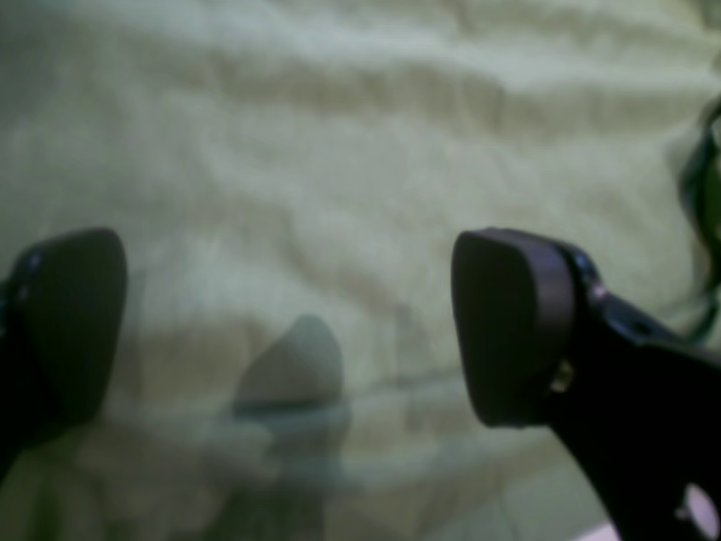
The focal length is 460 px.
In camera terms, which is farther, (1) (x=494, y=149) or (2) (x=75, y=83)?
(1) (x=494, y=149)

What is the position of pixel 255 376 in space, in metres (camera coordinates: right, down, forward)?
(-0.033, 0.033, 0.142)

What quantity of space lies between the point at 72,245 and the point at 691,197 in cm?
35.1

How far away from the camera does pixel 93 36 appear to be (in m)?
0.135

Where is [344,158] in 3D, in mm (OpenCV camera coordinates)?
(-7, -43, 178)

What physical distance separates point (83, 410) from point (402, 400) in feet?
0.376

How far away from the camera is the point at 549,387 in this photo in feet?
0.258

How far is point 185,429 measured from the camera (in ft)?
0.415

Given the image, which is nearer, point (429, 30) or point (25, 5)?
point (25, 5)

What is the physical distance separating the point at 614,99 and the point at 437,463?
0.234m

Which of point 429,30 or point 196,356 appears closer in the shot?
point 196,356

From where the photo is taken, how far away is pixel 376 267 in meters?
0.177

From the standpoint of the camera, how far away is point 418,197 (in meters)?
0.195

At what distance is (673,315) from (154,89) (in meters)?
0.288

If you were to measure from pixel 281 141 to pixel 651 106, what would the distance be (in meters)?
0.252

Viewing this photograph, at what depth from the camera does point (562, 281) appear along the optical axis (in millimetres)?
73

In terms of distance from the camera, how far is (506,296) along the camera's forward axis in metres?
0.080

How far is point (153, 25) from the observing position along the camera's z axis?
0.479 feet

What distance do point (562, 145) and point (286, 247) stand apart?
0.173m

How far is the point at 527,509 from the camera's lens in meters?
0.191

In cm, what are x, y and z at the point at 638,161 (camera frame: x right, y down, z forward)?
(15.9, -6.3, 29.1)
